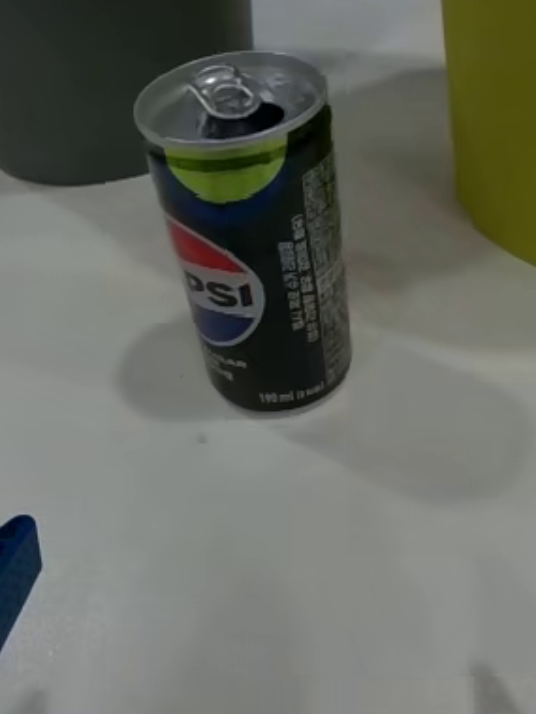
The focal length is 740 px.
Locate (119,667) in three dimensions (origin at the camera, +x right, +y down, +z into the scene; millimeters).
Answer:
(-38, 79, 193)

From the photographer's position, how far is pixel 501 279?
0.281m

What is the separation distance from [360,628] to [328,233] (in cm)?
10.6

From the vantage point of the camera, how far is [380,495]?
0.220 metres

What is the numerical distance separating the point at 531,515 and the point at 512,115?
133 millimetres

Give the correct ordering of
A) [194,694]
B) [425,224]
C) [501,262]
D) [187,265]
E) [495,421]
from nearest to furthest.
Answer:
1. [194,694]
2. [187,265]
3. [495,421]
4. [501,262]
5. [425,224]

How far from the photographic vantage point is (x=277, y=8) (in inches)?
20.25

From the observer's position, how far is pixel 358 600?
19.7cm

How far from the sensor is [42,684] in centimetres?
19.2

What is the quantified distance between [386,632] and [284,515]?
0.046m

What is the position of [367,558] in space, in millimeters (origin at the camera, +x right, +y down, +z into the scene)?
(28, 56, 206)

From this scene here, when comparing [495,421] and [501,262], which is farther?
[501,262]

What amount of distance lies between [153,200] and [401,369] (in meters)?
0.162

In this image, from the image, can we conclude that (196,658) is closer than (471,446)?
Yes

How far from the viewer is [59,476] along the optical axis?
24.2cm

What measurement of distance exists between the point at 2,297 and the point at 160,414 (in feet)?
0.348

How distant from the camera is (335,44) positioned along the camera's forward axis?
1.494 ft

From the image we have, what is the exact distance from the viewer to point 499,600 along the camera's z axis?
192 mm

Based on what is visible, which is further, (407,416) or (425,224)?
(425,224)

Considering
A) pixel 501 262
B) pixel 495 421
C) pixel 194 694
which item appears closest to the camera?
pixel 194 694

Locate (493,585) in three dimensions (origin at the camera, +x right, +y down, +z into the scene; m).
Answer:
(0.060, 0.060, 0.195)

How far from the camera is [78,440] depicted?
252mm

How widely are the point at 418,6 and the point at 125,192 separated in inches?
10.27
